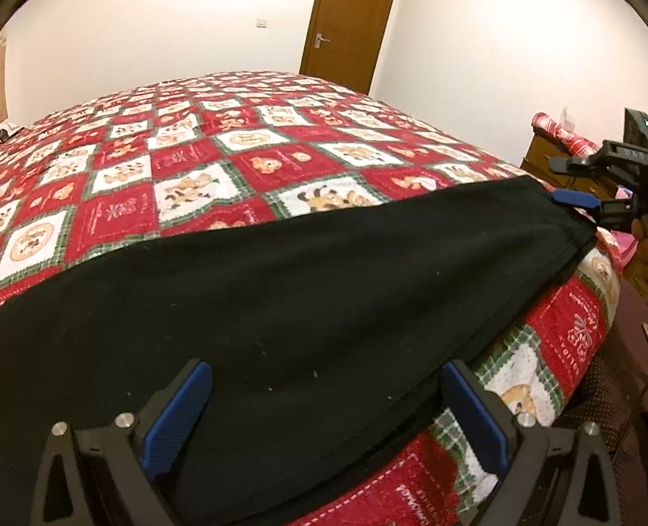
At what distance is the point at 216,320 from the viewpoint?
0.391 ft

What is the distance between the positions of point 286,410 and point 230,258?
85mm

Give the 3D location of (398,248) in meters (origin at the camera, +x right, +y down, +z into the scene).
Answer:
(0.046, -0.009, 0.166)

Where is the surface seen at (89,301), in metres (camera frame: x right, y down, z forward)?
(-0.120, 0.017, 0.101)

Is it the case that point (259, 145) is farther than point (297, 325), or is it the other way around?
point (259, 145)

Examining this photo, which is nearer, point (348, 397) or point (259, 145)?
point (348, 397)

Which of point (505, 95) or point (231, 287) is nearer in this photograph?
point (231, 287)

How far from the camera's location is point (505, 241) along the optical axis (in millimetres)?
165

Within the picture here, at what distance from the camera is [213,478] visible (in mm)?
73

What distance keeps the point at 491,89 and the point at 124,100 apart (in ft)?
7.550

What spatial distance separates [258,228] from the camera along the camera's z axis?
16.5cm

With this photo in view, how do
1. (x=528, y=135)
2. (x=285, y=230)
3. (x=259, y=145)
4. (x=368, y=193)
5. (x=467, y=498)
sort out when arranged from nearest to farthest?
(x=467, y=498), (x=285, y=230), (x=368, y=193), (x=259, y=145), (x=528, y=135)

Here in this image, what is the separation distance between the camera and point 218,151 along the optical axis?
11.44 inches

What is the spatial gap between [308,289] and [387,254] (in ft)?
0.179

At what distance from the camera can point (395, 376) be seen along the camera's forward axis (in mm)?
111

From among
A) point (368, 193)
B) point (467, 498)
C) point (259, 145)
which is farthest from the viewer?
point (259, 145)

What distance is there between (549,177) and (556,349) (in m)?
1.539

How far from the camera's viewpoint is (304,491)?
3.10 inches

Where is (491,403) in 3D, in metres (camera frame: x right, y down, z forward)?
(0.056, 0.046, 0.070)

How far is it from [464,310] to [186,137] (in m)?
0.403

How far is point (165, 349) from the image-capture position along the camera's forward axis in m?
0.104

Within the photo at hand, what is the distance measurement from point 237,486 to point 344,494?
0.144ft

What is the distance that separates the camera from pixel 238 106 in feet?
1.516
